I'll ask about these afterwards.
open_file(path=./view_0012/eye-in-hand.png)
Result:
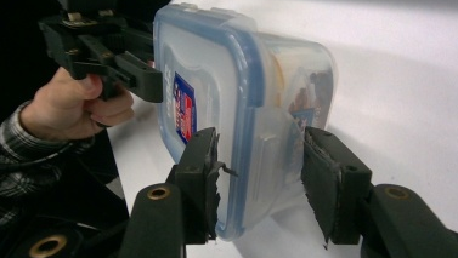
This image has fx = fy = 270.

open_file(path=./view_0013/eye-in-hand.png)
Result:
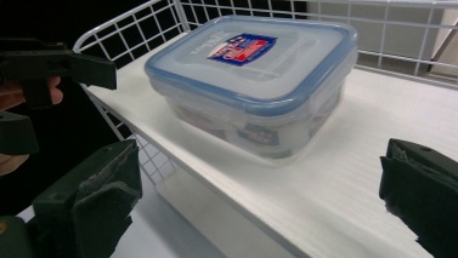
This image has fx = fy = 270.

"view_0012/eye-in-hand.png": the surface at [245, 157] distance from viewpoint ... 89 millimetres
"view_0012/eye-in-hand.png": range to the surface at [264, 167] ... 94 millimetres
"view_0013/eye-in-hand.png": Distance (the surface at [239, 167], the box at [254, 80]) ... 55 millimetres
